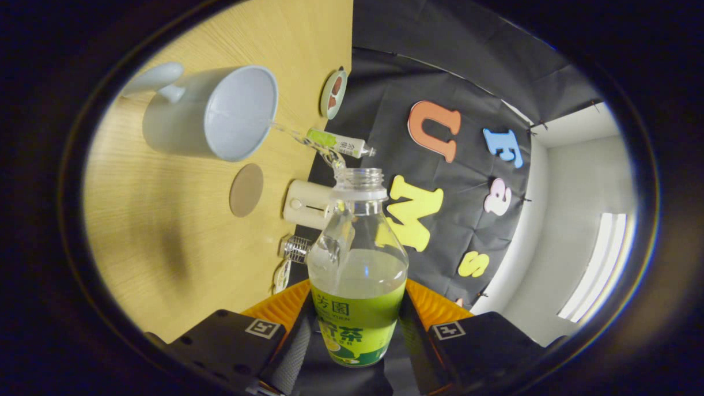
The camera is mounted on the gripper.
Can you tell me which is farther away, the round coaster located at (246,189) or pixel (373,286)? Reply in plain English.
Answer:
The farther one is the round coaster located at (246,189).
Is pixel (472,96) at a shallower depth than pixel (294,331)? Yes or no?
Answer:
no
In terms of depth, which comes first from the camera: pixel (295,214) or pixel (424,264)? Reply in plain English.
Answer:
Pixel (295,214) is closer to the camera.
